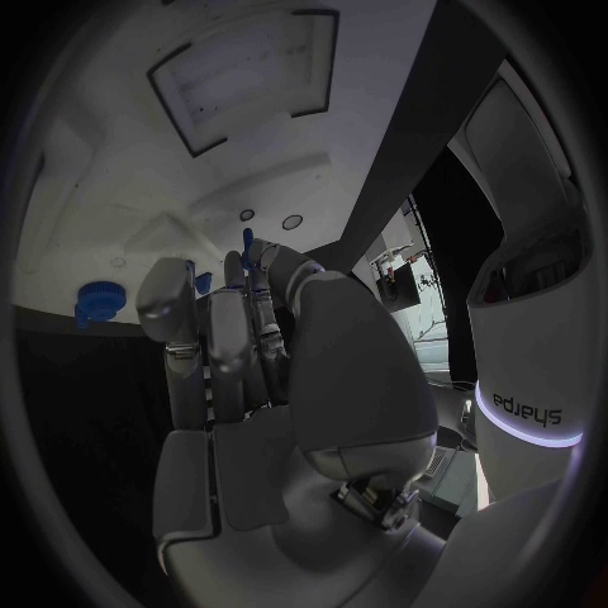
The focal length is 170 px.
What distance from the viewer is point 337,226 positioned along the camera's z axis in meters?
0.23

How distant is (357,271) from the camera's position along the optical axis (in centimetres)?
154.6

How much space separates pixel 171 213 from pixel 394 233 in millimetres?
1795

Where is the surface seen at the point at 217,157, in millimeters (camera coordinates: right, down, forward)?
(-50, -71, 82)

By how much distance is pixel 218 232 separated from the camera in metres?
0.14

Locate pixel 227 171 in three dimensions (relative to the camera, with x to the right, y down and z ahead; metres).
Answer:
(-0.048, -0.070, 0.094)

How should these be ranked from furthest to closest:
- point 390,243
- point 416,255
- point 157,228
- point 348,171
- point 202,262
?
1. point 416,255
2. point 390,243
3. point 202,262
4. point 348,171
5. point 157,228

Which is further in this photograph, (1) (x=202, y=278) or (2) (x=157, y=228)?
(1) (x=202, y=278)

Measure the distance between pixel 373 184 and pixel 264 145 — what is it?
13.4cm

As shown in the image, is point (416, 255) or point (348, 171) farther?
point (416, 255)

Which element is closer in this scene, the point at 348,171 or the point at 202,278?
the point at 348,171

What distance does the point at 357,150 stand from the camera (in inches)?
4.48

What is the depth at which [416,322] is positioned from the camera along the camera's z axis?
3.32 meters

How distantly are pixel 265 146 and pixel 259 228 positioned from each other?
7.8 centimetres

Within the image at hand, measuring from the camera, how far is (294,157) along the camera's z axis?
0.340ft

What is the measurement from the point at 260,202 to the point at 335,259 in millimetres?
279

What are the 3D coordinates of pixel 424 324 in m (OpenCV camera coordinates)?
(2.800, 0.389, 3.206)

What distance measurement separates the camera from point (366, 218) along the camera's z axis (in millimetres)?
241

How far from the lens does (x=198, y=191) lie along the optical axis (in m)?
0.10

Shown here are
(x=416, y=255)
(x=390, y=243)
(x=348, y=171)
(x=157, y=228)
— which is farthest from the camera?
(x=416, y=255)

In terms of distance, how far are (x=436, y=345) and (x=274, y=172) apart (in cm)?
439.4

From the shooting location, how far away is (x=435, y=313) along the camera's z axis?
2.94 m
